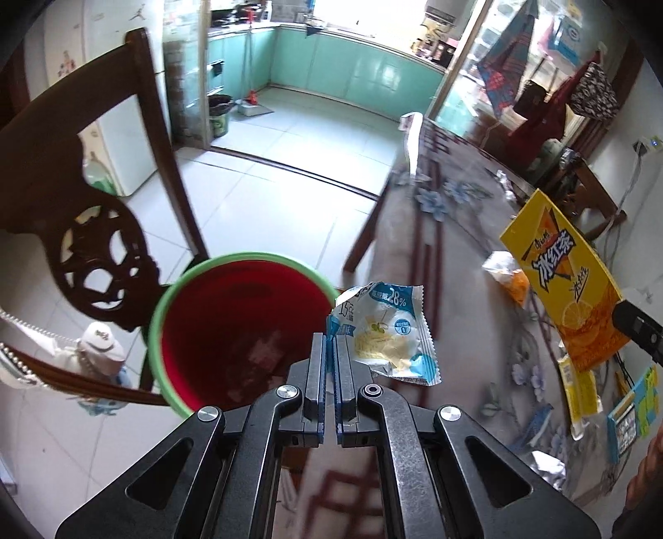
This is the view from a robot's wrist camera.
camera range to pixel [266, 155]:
147.7cm
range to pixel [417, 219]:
32.1cm
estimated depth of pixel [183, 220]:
40.9cm
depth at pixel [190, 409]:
21.8cm
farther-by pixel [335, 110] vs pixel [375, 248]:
172.2cm
